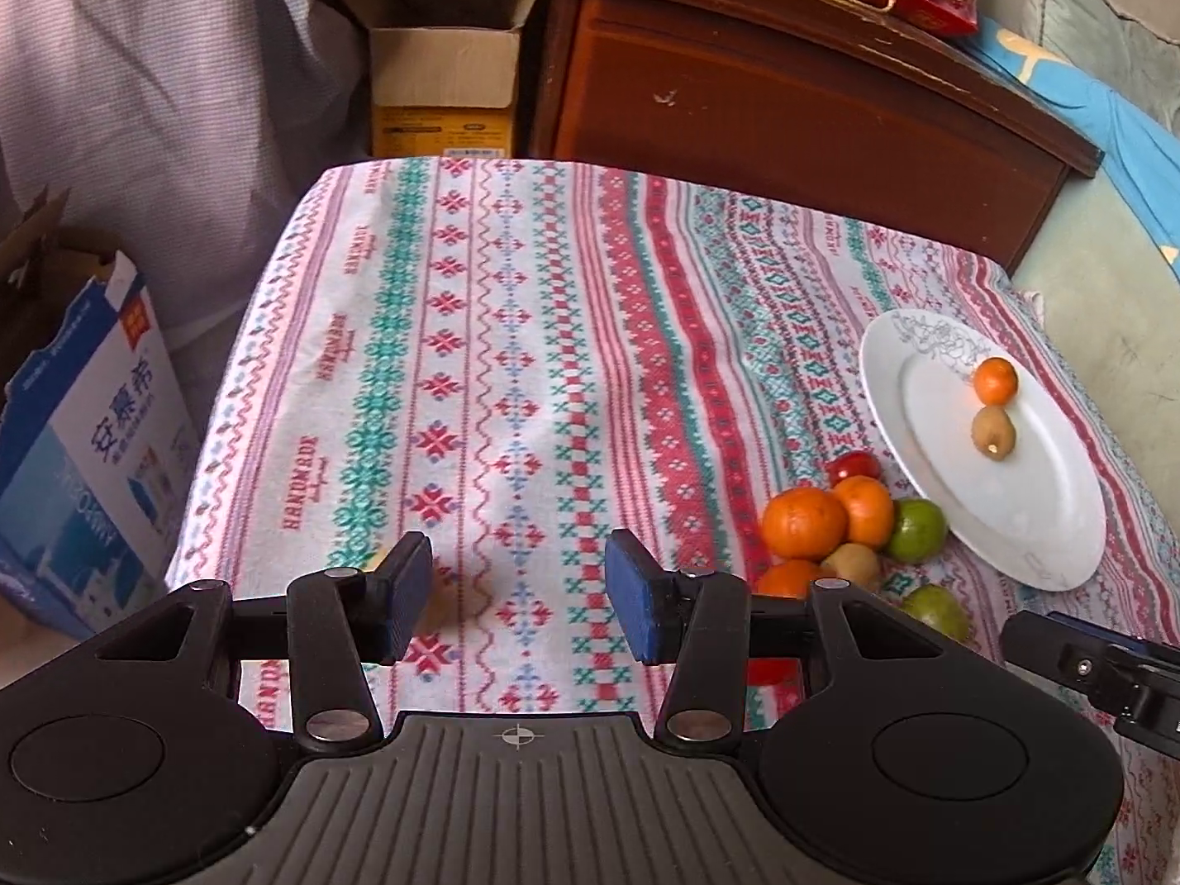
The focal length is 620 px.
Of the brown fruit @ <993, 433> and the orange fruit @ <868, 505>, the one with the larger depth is the brown fruit.
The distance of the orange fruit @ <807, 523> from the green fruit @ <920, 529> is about 6.2 cm.
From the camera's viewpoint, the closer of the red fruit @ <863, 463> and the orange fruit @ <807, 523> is the orange fruit.
